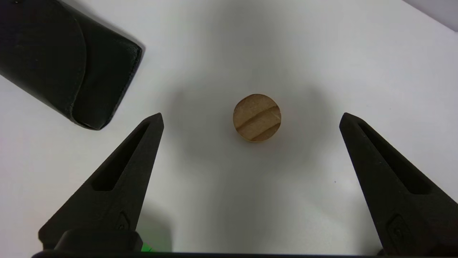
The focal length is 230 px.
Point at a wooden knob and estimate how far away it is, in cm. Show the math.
Location: (256, 117)
Edges: (240, 101), (273, 134)
Apparent size = √((273 - 240)² + (134 - 101)²) = 47 px
Actual size ≈ 3.3 cm
Depth = focal length × actual size / apparent size = 230 × 3.3 / 47 = 16.1 cm
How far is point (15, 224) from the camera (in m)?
0.183
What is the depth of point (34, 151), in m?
0.189
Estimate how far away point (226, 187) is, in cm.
17.8
